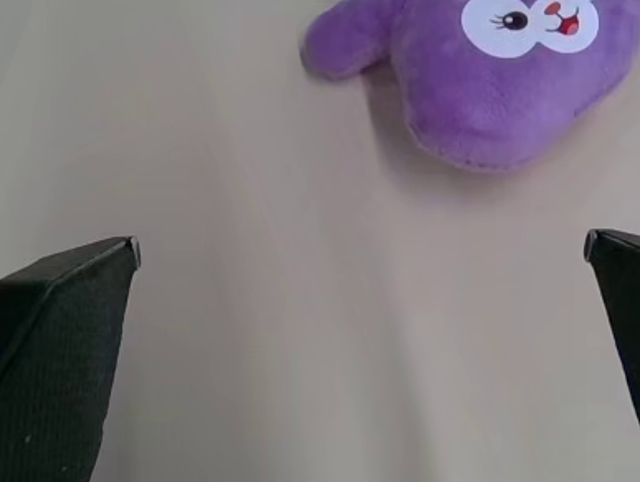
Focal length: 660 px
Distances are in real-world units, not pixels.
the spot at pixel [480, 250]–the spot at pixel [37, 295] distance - 17 centimeters
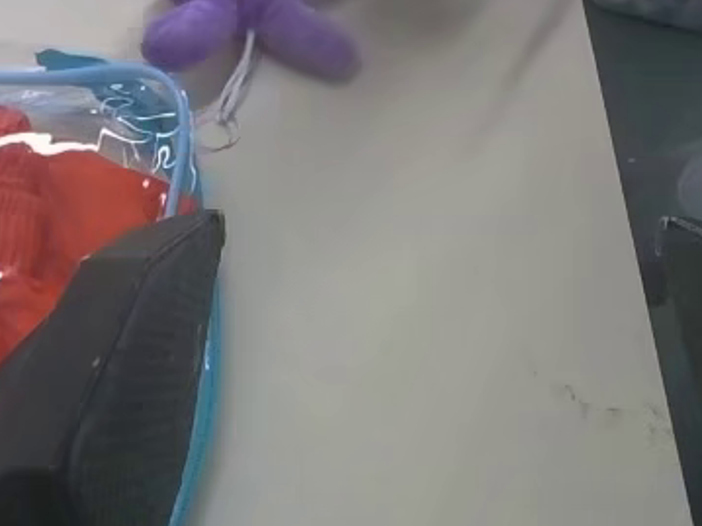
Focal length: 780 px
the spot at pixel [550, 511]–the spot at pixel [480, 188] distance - 12 centimeters
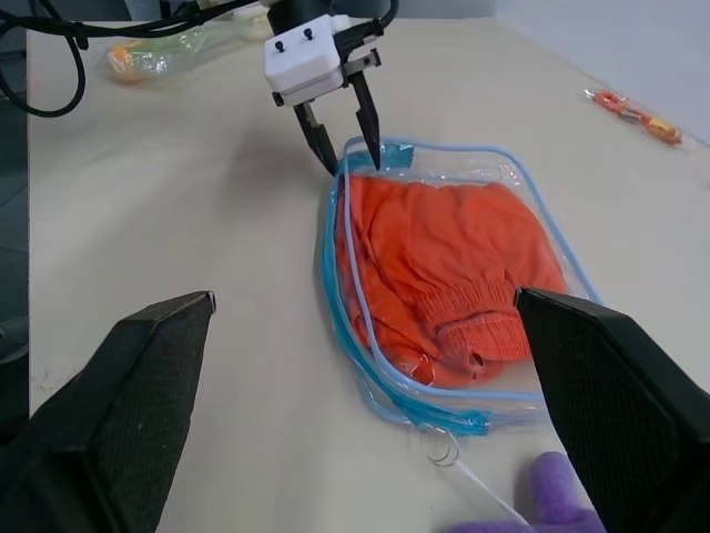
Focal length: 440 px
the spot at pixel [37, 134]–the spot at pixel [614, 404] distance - 47 centimeters
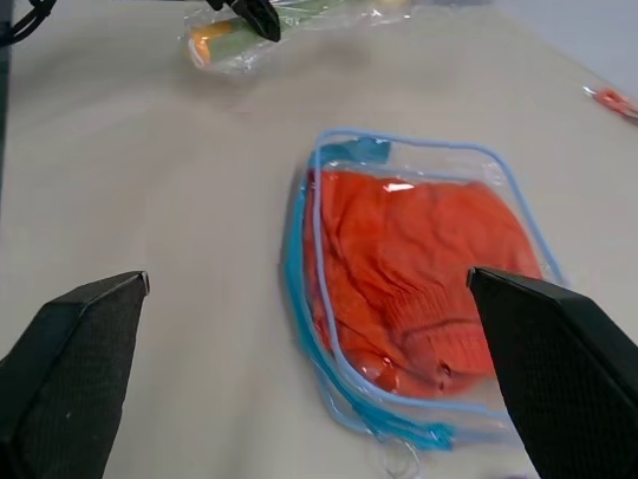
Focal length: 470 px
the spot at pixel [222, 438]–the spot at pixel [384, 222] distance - 18 centimeters
